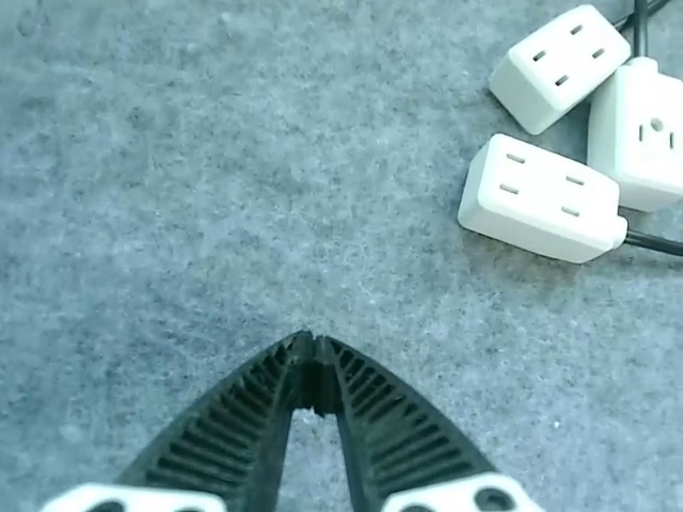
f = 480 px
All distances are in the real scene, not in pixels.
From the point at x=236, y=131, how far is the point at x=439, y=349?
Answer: Between the point at x=236, y=131 and the point at x=439, y=349, the distance is 114 mm.
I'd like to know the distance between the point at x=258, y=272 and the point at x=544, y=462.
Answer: The vector from the point at x=258, y=272 to the point at x=544, y=462 has a length of 123 mm.
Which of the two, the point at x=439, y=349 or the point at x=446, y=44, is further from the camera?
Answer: From the camera's viewpoint, the farther of the point at x=439, y=349 and the point at x=446, y=44 is the point at x=446, y=44.
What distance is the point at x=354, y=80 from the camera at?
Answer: The point at x=354, y=80 lies at roughly 202 mm from the camera.
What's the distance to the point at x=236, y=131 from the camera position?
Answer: The point at x=236, y=131 lies at roughly 187 mm from the camera.
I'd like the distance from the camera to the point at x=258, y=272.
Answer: From the lens, the point at x=258, y=272 is about 174 mm away.
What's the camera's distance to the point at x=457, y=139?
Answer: Measured from the camera, the point at x=457, y=139 is 205 mm away.
